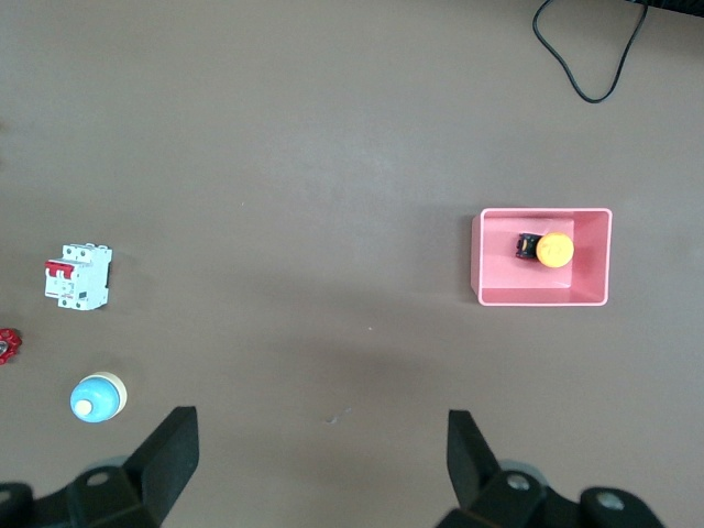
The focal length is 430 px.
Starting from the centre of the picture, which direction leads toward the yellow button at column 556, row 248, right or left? Right
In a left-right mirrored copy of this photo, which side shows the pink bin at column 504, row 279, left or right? Left
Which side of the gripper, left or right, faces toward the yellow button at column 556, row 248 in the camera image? Right
